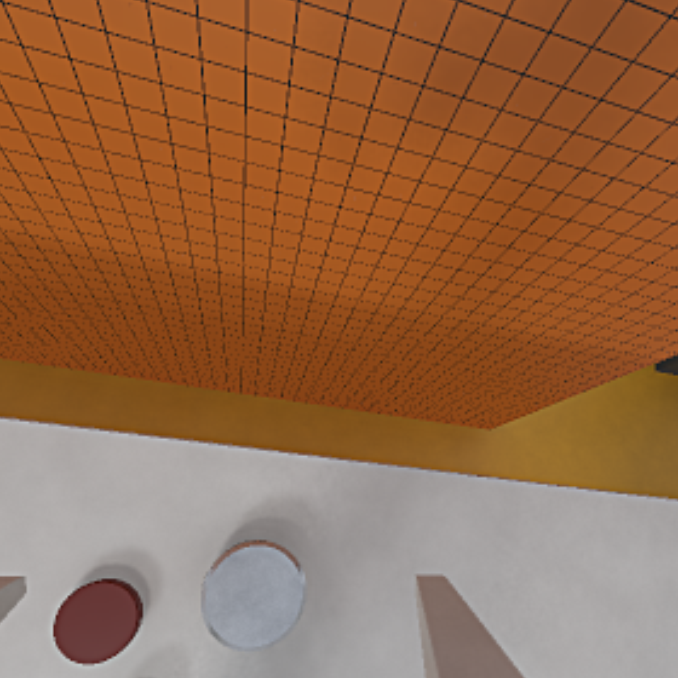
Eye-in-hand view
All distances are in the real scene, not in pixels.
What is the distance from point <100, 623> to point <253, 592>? 11.6 cm
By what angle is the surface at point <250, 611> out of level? 0°
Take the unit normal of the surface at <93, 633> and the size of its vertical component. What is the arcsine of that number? 90°
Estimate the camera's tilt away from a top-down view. 24°
